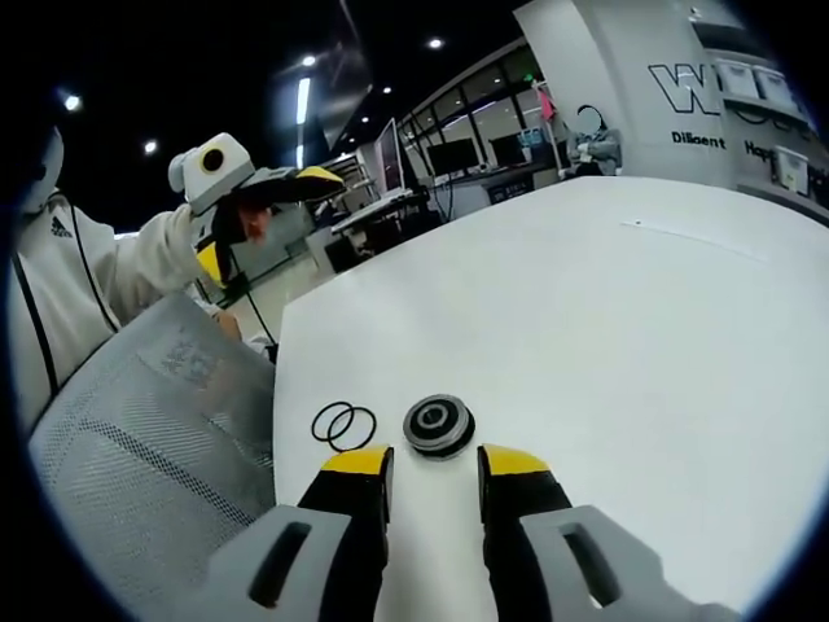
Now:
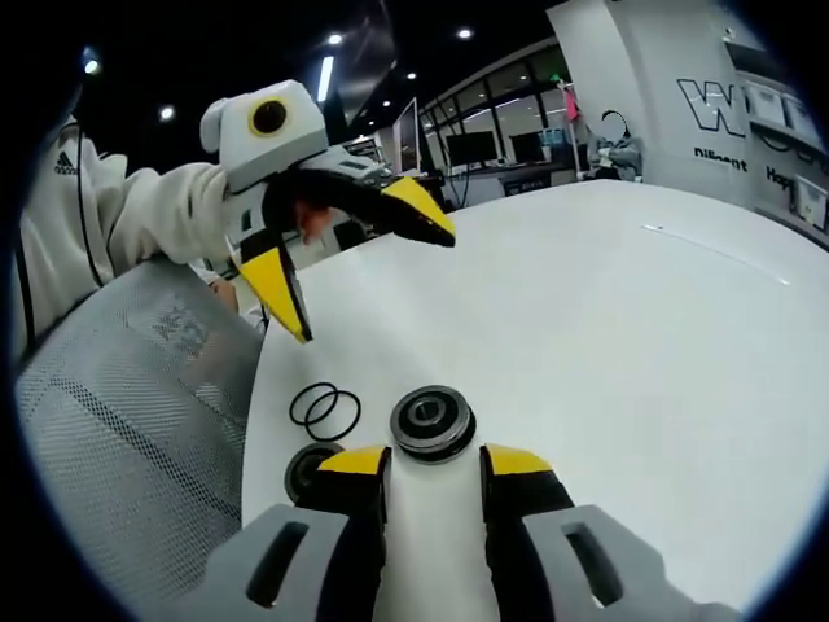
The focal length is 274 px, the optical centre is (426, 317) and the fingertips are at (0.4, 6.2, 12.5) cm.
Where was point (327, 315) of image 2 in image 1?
[329, 337]
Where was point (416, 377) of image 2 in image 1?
[420, 388]
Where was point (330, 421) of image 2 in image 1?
[350, 435]
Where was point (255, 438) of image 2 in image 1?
[282, 457]
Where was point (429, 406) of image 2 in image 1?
[434, 412]
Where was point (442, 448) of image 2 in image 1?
[446, 445]
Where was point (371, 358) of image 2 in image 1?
[376, 374]
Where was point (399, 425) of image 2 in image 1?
[411, 430]
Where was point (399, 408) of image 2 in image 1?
[410, 416]
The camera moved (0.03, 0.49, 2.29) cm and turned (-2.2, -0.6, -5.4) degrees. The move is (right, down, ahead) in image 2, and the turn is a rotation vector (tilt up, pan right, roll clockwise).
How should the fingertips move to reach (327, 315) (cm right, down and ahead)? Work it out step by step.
Match in image 1: (329, 337)
Lens distortion: small
Without the rotation = (329, 337) rotated by (2.2, 0.6, 5.4) degrees = (331, 317)
Disparity in x = 331 - 327 = 4 px, too small to triangulate
Estimated depth ≈ 31.9 cm
Right of the camera ≈ -12.2 cm
Down from the camera ≈ -0.3 cm
From the fingertips = (right, down, depth) - fingertips = (-12.2, -0.3, 31.9) - (0.4, 6.2, 12.5) = (-12.6, -6.5, 19.4) cm
Is that point where the fingertips would close? no
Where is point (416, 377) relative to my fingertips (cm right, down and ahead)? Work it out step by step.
Match in image 1: (420, 388)
Lens distortion: small
Without the rotation = (420, 388) rotated by (2.2, 0.6, 5.4) degrees = (417, 376)
Disparity in x = 417 - 416 = 1 px, too small to triangulate
Estimated depth ≈ 18.6 cm
Right of the camera = (x - centre x) · depth / focal length = (416 - 426) · 18.6 / 274 = -0.7 cm
Down from the camera = (y - centre y) · depth / focal length = (377 - 317) · 18.6 / 274 = 4.1 cm
From the fingertips = (right, down, depth) - fingertips = (-0.7, 4.1, 18.6) - (0.4, 6.2, 12.5) = (-1.1, -2.1, 6.1) cm
Is that point where the fingertips would close? no
